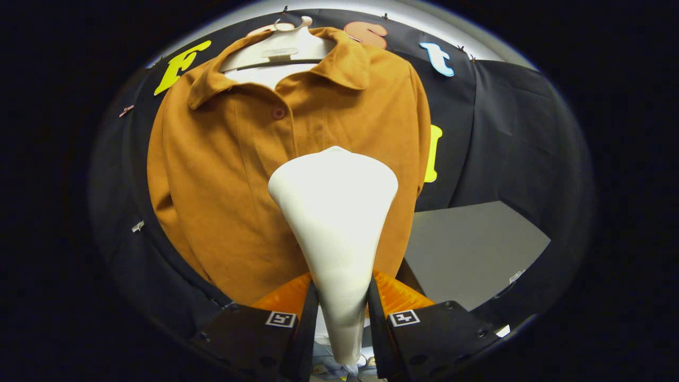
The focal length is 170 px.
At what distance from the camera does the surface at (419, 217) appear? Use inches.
approx. 14.8 inches
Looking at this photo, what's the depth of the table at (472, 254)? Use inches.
approx. 9.8 inches
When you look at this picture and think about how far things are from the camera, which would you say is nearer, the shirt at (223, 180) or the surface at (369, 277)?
the surface at (369, 277)
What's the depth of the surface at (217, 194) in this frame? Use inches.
approx. 6.7 inches
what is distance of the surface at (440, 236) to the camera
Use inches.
approx. 12.2 inches
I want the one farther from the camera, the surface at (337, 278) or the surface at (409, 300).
the surface at (337, 278)
